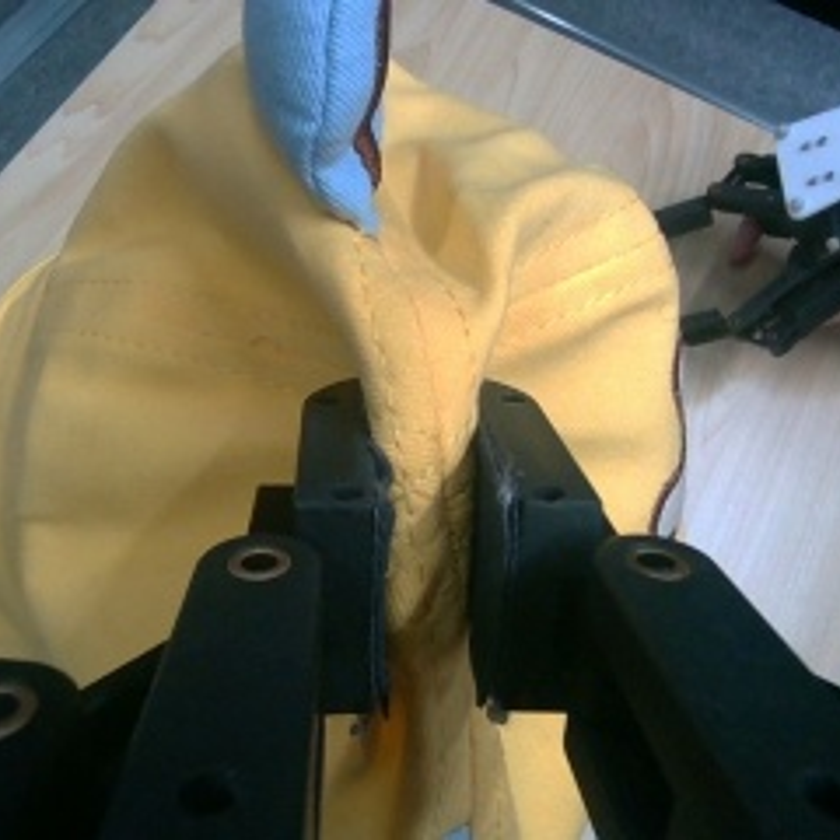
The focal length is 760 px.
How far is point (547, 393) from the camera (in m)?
0.131
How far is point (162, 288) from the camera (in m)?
0.139
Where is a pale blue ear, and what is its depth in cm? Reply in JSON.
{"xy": [313, 40], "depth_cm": 8.6}
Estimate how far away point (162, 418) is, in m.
0.137
